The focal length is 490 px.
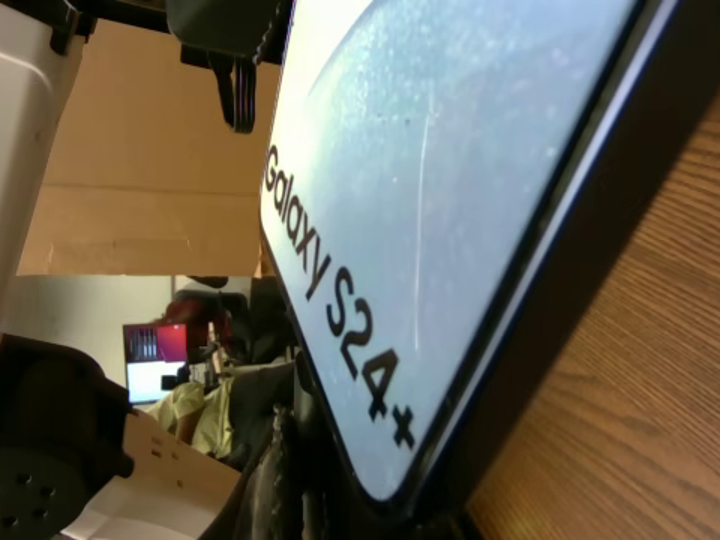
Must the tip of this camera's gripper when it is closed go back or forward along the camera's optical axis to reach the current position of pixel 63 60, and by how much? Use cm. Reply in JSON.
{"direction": "forward", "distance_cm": 9.6}

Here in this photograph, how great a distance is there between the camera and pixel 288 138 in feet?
0.28

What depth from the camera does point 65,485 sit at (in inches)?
9.46

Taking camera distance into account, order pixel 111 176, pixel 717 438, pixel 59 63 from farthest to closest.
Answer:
pixel 111 176 > pixel 717 438 > pixel 59 63

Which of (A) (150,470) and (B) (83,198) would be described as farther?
(B) (83,198)

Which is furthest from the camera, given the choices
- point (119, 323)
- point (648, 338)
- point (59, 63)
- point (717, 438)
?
point (119, 323)

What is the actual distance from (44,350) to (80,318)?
3126 millimetres

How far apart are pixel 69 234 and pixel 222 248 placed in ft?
0.83

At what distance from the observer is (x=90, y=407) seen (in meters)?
0.27

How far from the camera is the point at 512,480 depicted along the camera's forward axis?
40.5 cm

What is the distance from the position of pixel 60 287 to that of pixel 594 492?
130.24 inches

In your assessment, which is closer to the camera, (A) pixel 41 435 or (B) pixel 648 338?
(A) pixel 41 435

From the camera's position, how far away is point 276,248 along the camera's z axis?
3.37 inches

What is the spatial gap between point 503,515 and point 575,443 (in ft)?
0.38

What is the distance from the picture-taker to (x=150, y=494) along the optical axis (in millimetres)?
276

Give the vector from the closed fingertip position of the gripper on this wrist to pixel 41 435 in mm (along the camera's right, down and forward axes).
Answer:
(-155, 50, 141)

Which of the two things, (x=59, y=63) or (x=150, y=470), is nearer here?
(x=59, y=63)

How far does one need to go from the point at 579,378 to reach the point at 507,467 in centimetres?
11.5

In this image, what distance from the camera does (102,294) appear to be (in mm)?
2987

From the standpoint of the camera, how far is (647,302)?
0.964 feet

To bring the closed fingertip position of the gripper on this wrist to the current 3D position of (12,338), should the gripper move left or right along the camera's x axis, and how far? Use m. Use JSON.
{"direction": "left", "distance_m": 0.198}

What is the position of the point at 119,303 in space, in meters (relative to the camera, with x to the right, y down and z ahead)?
(-1.538, 0.216, 3.010)

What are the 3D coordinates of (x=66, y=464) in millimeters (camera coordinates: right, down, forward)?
(-149, 99, 237)

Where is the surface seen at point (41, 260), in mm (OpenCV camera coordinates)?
(-536, -16, 781)

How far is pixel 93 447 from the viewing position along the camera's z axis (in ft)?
0.83

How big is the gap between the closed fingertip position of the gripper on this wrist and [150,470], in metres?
0.23

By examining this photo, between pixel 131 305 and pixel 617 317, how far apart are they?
10.400 feet
